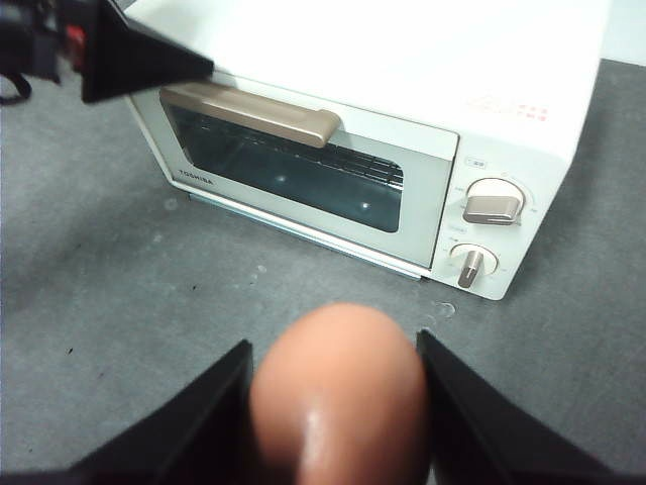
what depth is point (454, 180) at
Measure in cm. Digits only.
31
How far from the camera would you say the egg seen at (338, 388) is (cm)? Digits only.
8
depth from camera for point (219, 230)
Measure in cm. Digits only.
50
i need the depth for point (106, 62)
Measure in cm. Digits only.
29
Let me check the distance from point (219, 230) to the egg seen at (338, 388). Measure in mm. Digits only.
432
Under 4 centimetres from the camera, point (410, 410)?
no
